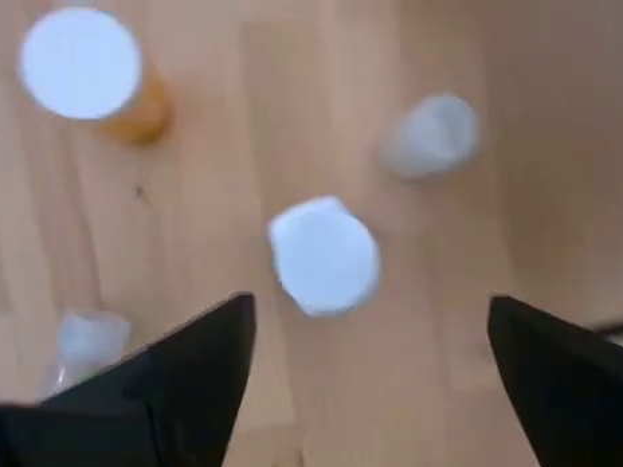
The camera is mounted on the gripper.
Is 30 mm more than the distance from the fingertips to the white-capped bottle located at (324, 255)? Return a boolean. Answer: false
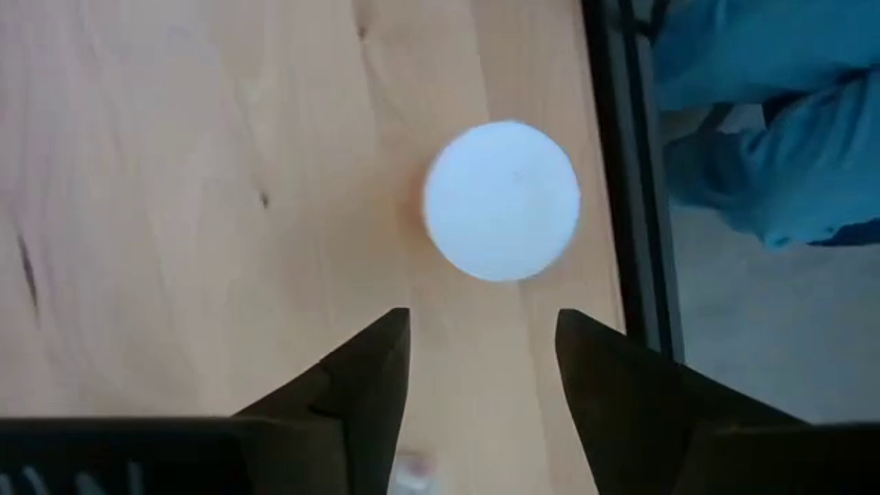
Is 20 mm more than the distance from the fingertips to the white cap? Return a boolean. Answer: false
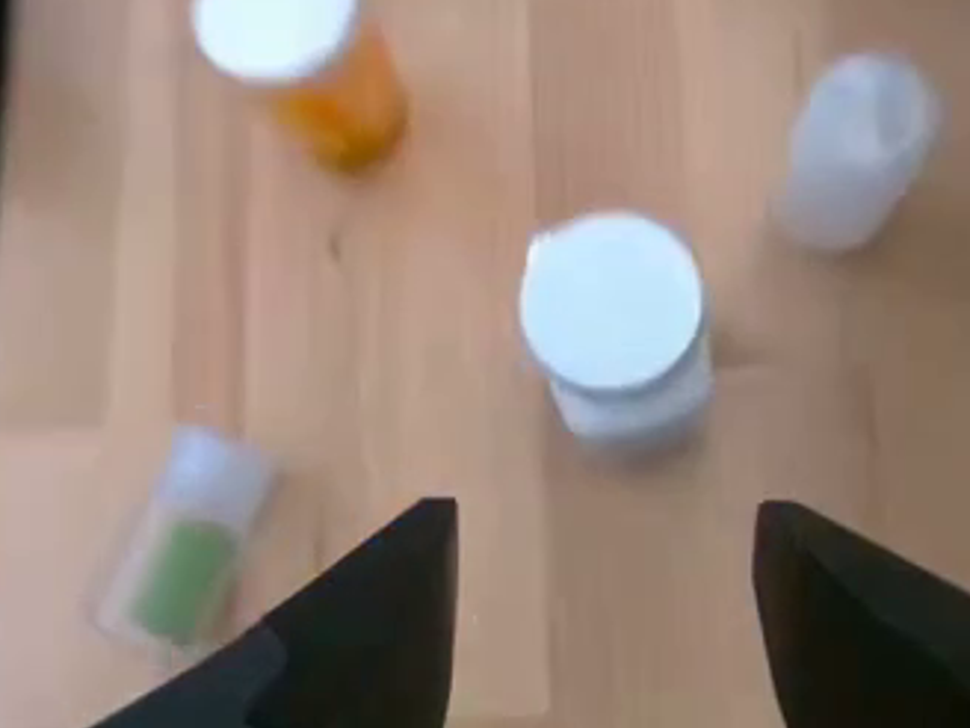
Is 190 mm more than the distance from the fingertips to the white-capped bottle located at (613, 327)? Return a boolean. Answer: true
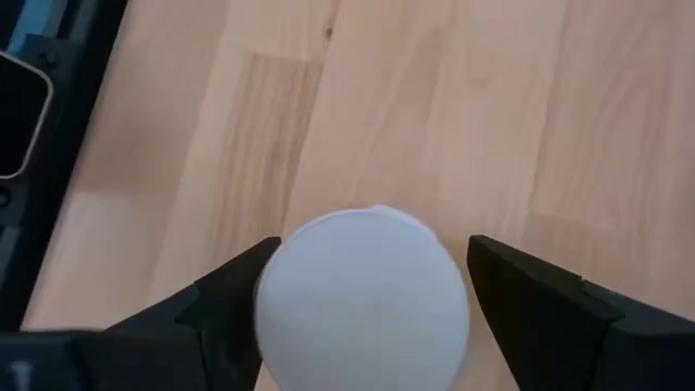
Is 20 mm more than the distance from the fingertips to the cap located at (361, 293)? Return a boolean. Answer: false
